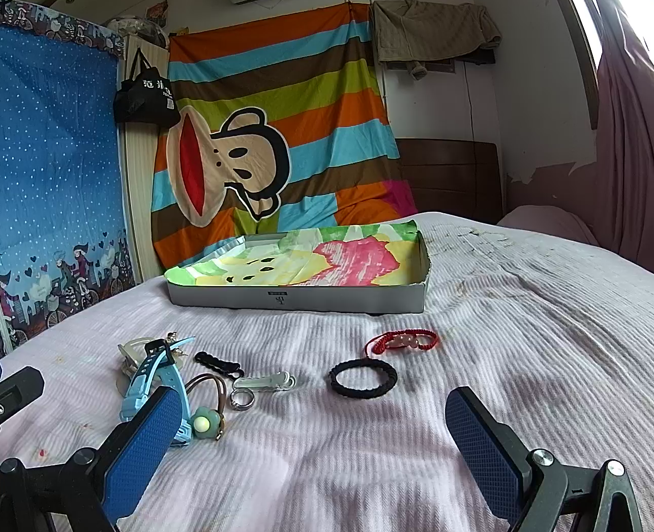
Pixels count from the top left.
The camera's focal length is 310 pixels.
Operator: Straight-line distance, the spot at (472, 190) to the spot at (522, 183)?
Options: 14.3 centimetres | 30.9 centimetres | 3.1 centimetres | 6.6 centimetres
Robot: 30.9 centimetres
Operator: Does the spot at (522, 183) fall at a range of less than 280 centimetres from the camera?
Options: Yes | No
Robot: Yes
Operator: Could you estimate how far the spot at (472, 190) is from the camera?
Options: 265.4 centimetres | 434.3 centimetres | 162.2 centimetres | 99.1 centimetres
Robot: 162.2 centimetres
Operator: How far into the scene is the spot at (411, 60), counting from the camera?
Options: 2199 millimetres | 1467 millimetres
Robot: 1467 millimetres
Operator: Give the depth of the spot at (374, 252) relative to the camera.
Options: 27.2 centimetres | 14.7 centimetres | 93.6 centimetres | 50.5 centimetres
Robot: 50.5 centimetres
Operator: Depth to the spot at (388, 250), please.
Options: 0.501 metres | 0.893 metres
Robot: 0.501 metres
